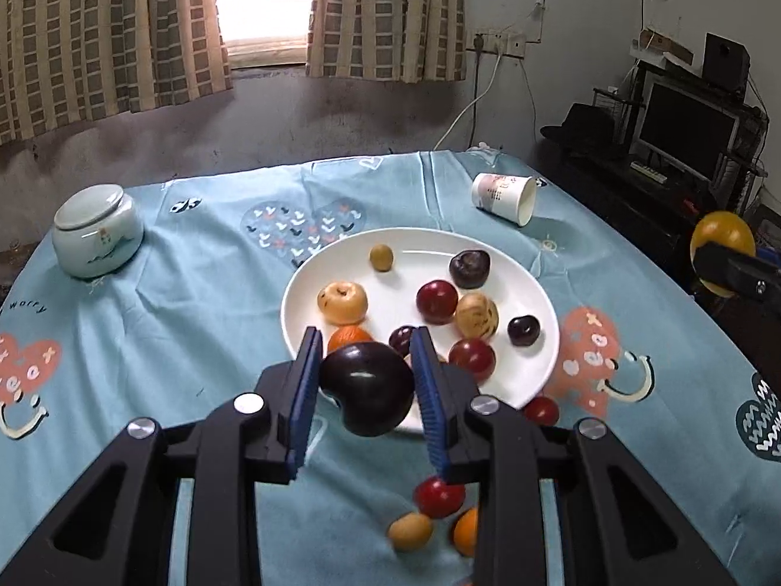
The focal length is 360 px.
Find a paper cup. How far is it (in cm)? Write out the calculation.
Pixel: (507, 197)
Endpoints: (500, 217), (505, 175)
Size in the image = sqrt((505 - 500)**2 + (217 - 175)**2) = 42 px
Actual size ~ 6.0 cm
Distance = focal length * actual size / size in the image = 360 * 6.0 / 42 = 51.4 cm
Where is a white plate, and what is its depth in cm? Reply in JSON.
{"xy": [422, 251], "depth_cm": 41.8}
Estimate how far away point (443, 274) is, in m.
0.397
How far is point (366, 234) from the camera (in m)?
0.413
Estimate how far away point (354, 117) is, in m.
1.075
